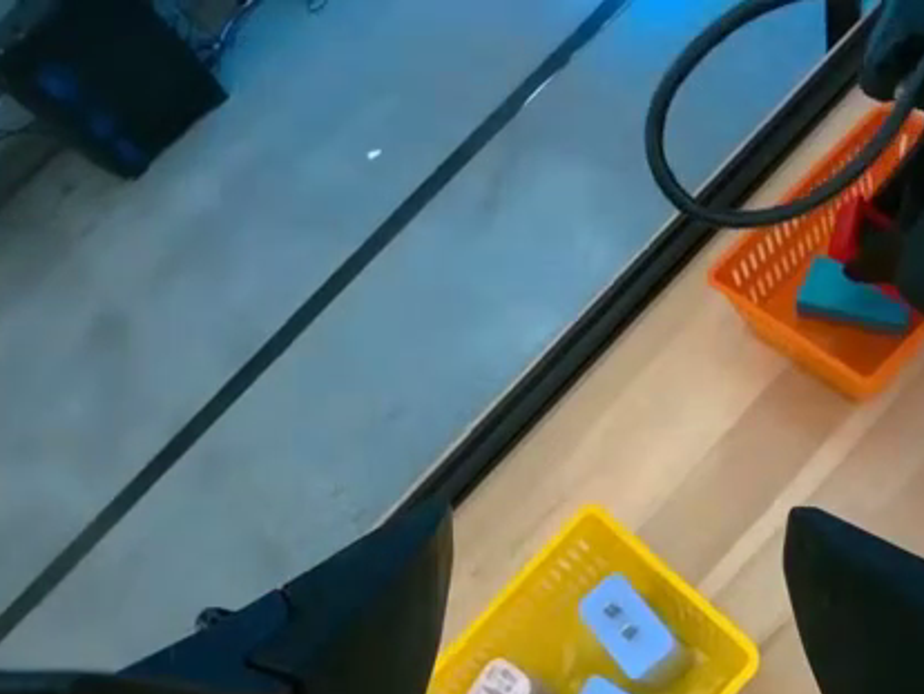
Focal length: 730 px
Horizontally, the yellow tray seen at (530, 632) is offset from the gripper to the left.
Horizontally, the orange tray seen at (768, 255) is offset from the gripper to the right.
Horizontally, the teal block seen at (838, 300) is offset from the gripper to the right.
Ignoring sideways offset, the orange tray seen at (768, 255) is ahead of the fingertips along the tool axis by 33.4cm.
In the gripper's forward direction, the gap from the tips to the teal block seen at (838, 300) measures 31.2cm.
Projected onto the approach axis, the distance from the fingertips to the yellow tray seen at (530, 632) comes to 22.4cm.
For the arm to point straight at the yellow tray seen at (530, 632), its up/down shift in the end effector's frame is 18.7cm down.
